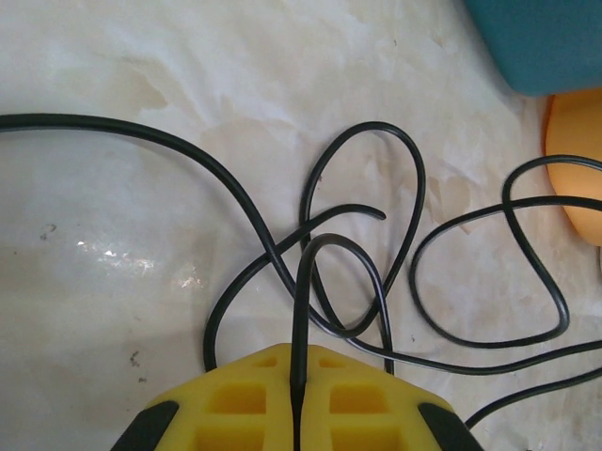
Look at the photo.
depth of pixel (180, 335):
0.10 m
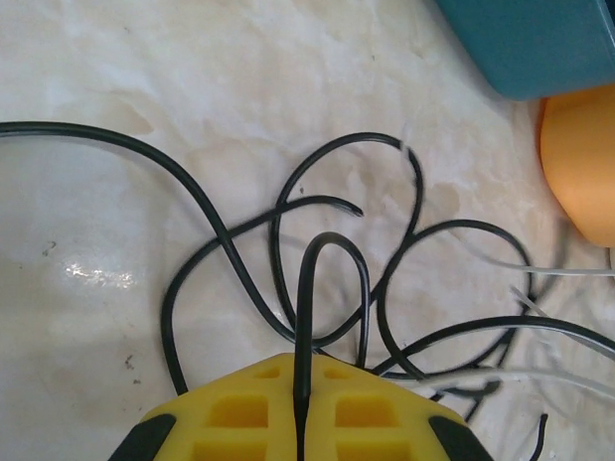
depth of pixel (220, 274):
0.12 m
